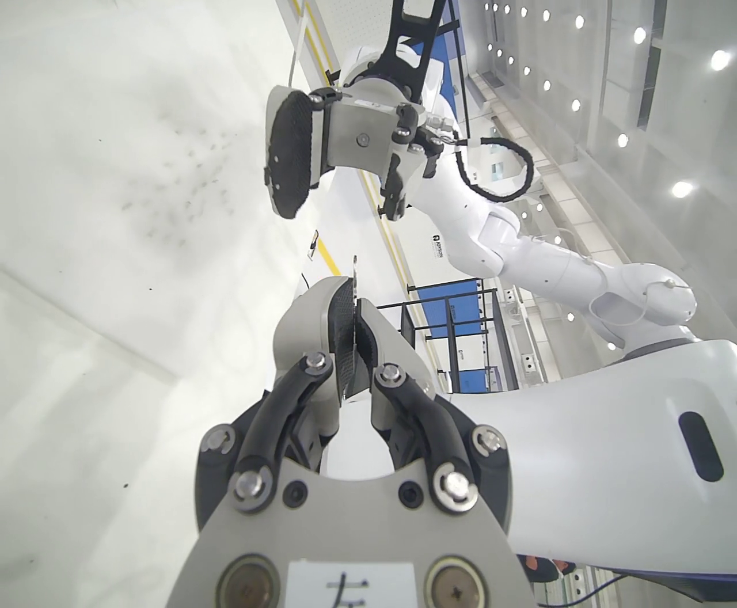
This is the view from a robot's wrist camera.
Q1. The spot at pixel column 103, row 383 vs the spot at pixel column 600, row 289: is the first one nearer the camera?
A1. Yes

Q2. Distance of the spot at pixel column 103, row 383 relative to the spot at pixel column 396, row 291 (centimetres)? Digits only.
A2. 379.2

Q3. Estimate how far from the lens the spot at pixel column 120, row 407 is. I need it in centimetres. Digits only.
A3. 15.7

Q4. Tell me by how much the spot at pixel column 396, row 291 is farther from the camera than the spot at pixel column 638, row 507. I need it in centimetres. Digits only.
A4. 362.1

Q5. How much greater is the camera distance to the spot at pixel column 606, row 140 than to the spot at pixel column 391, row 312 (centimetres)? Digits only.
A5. 117.8

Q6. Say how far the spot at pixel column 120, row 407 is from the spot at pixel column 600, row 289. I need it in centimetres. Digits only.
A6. 60.1

